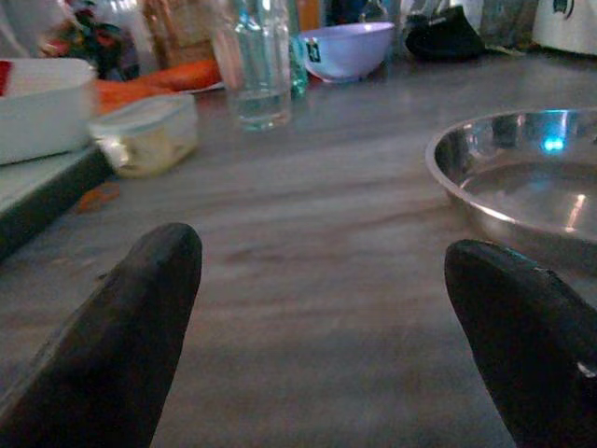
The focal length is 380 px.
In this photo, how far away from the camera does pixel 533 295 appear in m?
0.070

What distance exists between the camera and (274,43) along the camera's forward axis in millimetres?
325

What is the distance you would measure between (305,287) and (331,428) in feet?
0.207

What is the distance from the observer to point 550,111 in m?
0.207

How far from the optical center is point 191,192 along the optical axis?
0.867 feet

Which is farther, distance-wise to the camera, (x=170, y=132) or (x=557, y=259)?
(x=170, y=132)

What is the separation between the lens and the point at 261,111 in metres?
0.357

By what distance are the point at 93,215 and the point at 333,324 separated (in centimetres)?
19.3

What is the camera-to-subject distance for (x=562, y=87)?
14.25 inches

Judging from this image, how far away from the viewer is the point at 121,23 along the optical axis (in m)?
0.561

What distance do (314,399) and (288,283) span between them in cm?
5.8

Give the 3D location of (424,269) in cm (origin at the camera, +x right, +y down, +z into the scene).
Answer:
(5.3, 2.0, 16.4)

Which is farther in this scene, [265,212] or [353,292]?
[265,212]

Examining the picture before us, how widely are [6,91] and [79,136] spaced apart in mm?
73

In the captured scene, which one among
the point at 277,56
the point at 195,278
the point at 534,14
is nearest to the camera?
the point at 195,278

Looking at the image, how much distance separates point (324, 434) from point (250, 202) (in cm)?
15.5

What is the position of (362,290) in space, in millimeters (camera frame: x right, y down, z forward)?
(25, 29, 158)

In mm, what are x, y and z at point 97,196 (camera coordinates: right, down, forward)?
(-153, -19, 279)

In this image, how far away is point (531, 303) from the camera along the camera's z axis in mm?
69

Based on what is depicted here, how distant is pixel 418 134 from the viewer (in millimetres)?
300

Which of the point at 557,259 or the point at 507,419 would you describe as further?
the point at 557,259

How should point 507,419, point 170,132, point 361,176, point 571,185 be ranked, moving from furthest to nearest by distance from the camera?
point 170,132 > point 361,176 > point 571,185 > point 507,419

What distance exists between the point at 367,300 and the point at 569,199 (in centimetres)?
11.7
